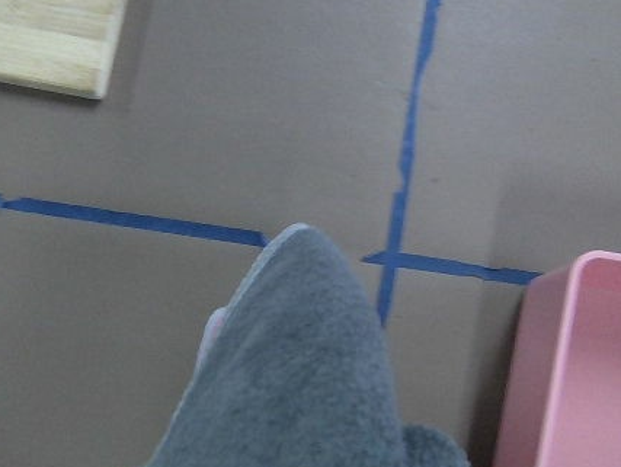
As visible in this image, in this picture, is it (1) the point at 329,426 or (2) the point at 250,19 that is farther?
(2) the point at 250,19

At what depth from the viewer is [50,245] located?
0.456 metres

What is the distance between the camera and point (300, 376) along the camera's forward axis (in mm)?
183

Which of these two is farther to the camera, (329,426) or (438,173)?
(438,173)

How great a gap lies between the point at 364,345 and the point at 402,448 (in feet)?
0.105

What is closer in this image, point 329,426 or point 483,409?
point 329,426

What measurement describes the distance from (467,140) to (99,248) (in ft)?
0.856

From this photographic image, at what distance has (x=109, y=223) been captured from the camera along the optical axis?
457 millimetres

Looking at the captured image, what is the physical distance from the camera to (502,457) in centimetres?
41.6

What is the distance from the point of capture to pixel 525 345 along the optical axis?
1.362ft

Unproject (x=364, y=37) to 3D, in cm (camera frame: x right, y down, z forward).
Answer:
(3.7, -13.6, 46.9)

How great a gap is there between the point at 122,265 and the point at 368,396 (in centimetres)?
31.1

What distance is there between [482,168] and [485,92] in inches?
2.07

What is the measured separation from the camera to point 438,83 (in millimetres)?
466

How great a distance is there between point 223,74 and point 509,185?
210mm

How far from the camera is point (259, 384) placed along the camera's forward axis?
18.4cm

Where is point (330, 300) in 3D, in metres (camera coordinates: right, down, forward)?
(0.006, 0.021, 0.208)

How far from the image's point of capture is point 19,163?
18.17 inches

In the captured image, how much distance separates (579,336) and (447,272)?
97 millimetres

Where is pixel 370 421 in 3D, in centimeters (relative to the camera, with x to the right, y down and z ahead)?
(1.5, 4.8, 17.2)

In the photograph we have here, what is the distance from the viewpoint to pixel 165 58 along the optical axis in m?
0.468
